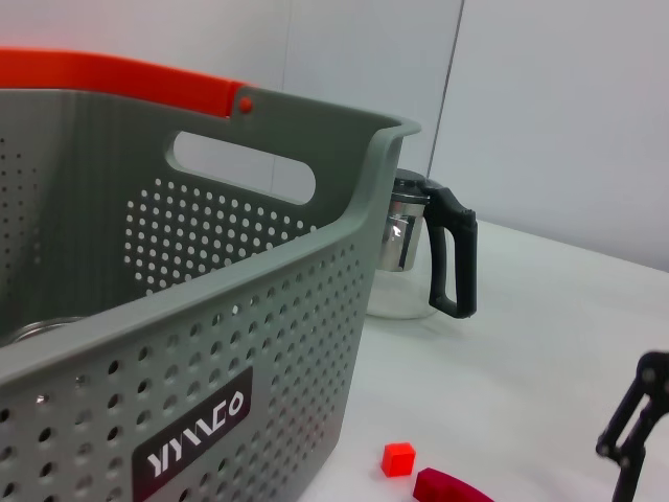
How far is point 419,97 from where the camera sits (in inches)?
34.17

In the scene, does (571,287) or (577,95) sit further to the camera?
(577,95)

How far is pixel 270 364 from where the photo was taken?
0.792ft

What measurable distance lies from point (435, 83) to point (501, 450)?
60.9 cm

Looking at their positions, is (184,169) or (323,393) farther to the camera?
(184,169)

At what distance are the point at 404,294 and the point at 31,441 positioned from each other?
0.443m

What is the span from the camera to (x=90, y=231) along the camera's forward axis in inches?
17.44

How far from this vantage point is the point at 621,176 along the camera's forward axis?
839 millimetres

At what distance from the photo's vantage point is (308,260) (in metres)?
0.246

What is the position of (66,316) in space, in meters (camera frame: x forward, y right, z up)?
(0.455, -0.185, -0.043)

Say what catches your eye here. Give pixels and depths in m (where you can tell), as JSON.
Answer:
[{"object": "clear glass pitcher", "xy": [418, 251]}, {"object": "orange handle", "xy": [125, 78], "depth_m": 0.415}]

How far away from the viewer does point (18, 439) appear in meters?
0.148

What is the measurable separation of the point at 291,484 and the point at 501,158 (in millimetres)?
706

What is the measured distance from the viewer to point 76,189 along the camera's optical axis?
0.434 m

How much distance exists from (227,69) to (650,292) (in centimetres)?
53.2

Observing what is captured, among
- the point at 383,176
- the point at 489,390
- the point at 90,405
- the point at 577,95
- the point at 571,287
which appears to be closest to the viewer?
the point at 90,405

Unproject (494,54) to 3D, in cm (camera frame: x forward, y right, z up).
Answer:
(87.4, 22.8, 27.3)

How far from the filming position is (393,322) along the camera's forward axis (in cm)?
55.5
